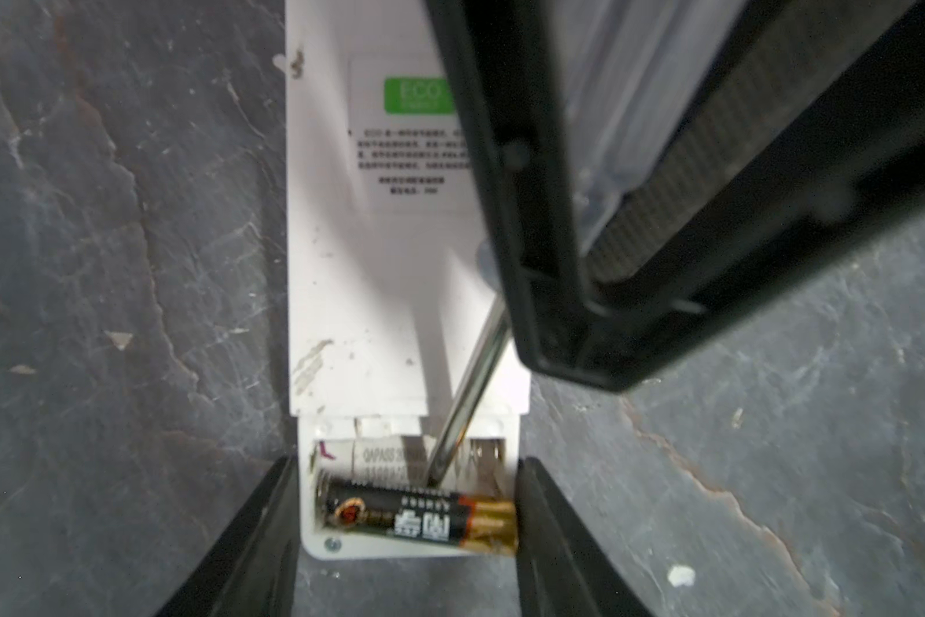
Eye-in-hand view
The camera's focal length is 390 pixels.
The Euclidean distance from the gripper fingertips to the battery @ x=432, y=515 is 10 mm.
